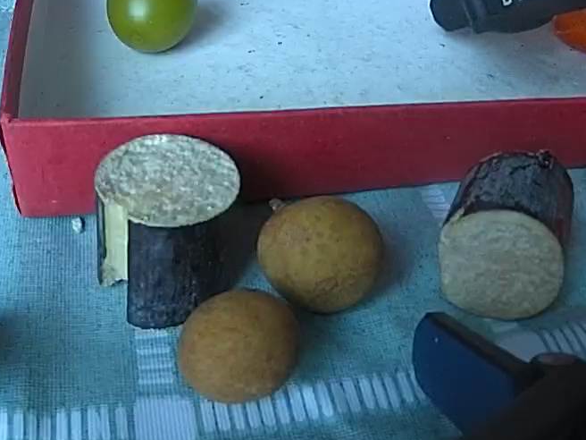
(1) For an observer way out past the round green fruit at (152, 1) and the small round tan longan at (237, 351), facing the camera, which would be the foreground object, the small round tan longan at (237, 351) or the round green fruit at (152, 1)?
Solution: The round green fruit.
(2) Suppose someone stood far beyond both objects, looking straight back toward the camera. Which would be nearer to them, the round green fruit at (152, 1) or the small round tan longan at (237, 351)?
Solution: The round green fruit.
